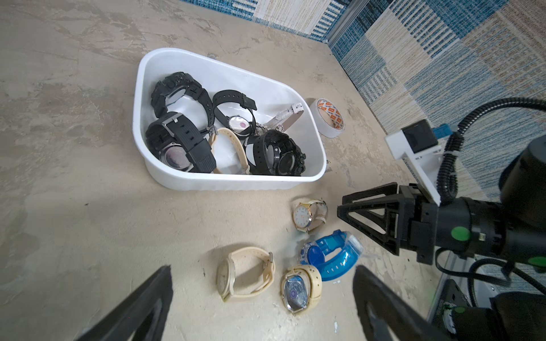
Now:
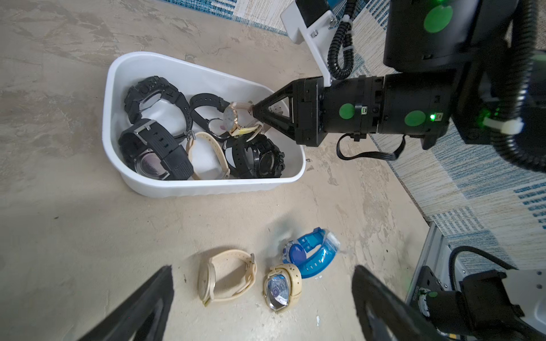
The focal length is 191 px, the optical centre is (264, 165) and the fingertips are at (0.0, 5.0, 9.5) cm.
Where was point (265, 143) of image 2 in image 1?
[286, 143]
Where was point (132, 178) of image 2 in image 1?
[159, 167]
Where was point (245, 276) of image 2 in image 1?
[262, 275]
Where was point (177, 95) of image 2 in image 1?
[200, 92]
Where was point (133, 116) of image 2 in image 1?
[159, 110]
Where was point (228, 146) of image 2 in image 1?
[249, 143]
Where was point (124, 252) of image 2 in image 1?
[147, 242]
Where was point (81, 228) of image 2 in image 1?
[108, 216]
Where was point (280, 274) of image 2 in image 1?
[298, 275]
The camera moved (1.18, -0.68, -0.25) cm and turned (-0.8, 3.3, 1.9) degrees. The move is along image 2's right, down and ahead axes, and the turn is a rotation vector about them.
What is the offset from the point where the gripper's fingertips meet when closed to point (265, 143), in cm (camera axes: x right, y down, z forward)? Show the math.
In image 1: (286, 143)
Lens distortion: small
Corrected for the turn = (286, 143) rotated by (0.8, -3.3, -1.9) degrees = (274, 140)
Disparity in x = 274 - 265 = 9 px, too small to triangulate
Depth ≈ 29.1 cm
Right of the camera ≈ 0.2 cm
Down from the camera ≈ -3.1 cm
Offset = (right, down, depth) - fingertips = (0.2, -3.1, 29.1) - (0.0, 5.0, 9.5) = (0.2, -8.1, 19.6) cm
Between the fingers? no
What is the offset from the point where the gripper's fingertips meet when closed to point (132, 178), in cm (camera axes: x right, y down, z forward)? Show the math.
In image 1: (159, 167)
Lens distortion: small
Corrected for the turn = (159, 167) rotated by (0.8, -3.3, -1.9) degrees = (144, 168)
Disparity in x = 144 - 132 = 12 px
Pixels from centre = 144 - 264 = -120 px
Depth = (focal length * move right - pixels from centre * move ahead) / disparity = (191 * 1.18 - (-120) * (-0.25)) / 12 = (225.38 - 30) / 12 = 195.38 / 12 = 16.3 cm
Right of the camera = (x - centre x) * depth / focal length = (132 - 264) * 16.3 / 191 = -11.3 cm
Down from the camera = (y - centre y) * depth / focal length = (178 - 165) * 16.3 / 191 = 1.1 cm
Offset = (right, down, depth) - fingertips = (-11.3, 1.1, 16.3) - (0.0, 5.0, 9.5) = (-11.3, -3.9, 6.8) cm
Between the fingers? no
